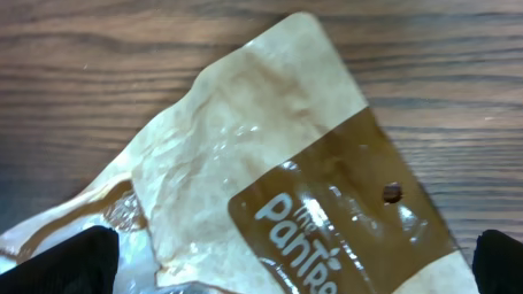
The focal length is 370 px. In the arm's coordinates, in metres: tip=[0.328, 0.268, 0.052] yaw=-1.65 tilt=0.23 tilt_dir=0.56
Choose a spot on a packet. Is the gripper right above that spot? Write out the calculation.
Packet: pixel (294, 226)
Going straight down, the gripper lands at: (317, 167)
Error right in the picture ≈ -0.008 m
Error up in the picture ≈ -0.025 m
Picture right, in the arm's axes = (cos(yaw), sin(yaw)) = (cos(-1.65), sin(-1.65)) = (-0.079, -0.997)
Picture up, in the arm's axes = (-sin(yaw), cos(yaw)) = (0.997, -0.079)
Move = error right × picture right + error up × picture up = -0.008 × (-0.079, -0.997) + (-0.025) × (0.997, -0.079) = (-0.024, 0.010) m
New position = tip + move = (0.328, 0.268) + (-0.024, 0.010) = (0.304, 0.278) m
Distance to move = √((-0.024)² + 0.010²) = 0.026 m
Lined up (within 0.02 m)? 0.026 ≥ 0.02, so no
